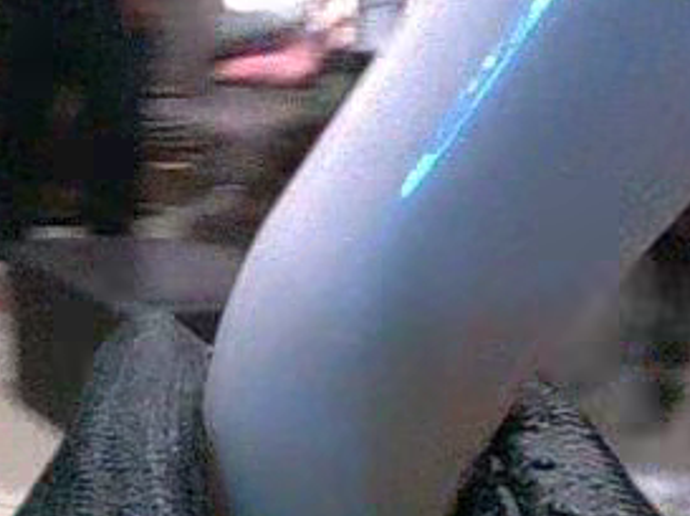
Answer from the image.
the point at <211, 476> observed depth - 7.4 centimeters
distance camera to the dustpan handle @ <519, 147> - 6.7 centimeters
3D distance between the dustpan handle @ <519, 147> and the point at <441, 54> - 0.8 centimeters
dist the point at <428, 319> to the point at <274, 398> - 1.2 centimeters
